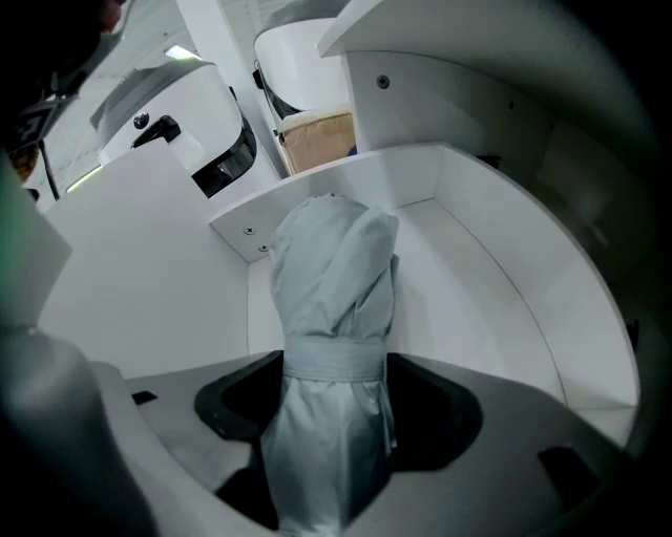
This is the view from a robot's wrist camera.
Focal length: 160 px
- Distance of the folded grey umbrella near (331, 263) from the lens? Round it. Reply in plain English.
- Roughly 4 inches.
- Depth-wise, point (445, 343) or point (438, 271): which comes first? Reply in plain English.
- The closer one is point (445, 343).
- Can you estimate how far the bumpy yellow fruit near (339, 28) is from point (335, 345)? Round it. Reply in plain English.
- I don't see any bumpy yellow fruit in this image.
